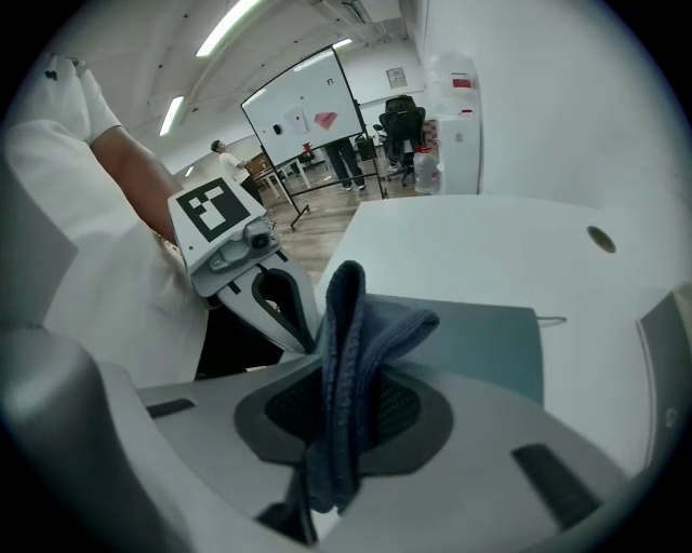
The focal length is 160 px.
<question>distance from camera to pixel (x=280, y=318)? No need to be exact.</question>
<answer>15 cm.</answer>
<question>distance from camera to pixel (x=267, y=199)? No need to be exact.</question>
<answer>368 cm.</answer>
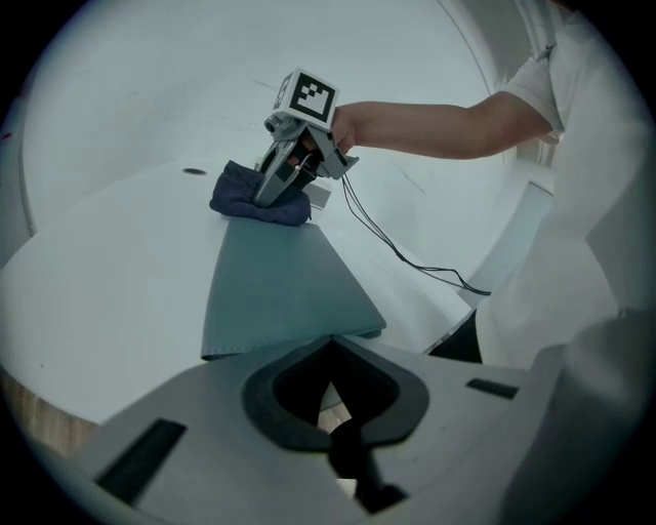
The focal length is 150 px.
<question>distance from camera to pixel (x=297, y=166)? No need to be exact.</question>
<answer>19 cm.</answer>
<question>distance from camera to pixel (x=206, y=151)? No need to be exact.</question>
<answer>34 cm.</answer>
